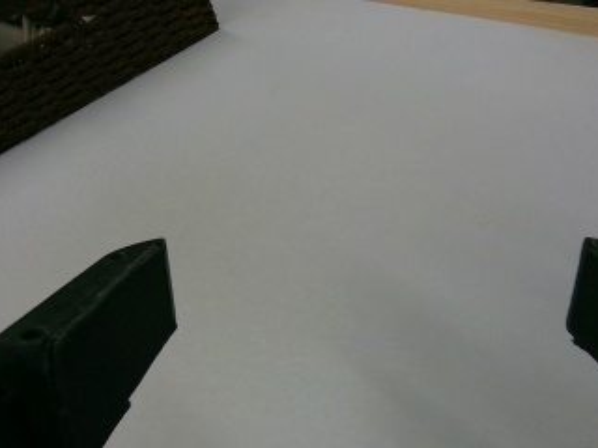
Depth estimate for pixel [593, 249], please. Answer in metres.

around 0.078 m

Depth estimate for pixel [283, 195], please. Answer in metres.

around 0.272 m

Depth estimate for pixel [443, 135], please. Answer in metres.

around 0.274 m

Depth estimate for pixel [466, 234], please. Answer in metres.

around 0.217 m

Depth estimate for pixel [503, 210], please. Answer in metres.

around 0.221 m

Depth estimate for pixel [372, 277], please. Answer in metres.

around 0.214 m

